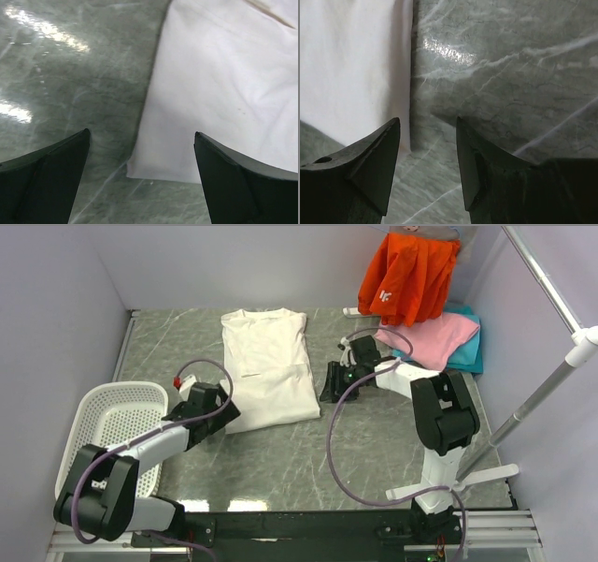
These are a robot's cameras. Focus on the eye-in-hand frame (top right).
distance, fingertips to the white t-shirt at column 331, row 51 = 102 millimetres
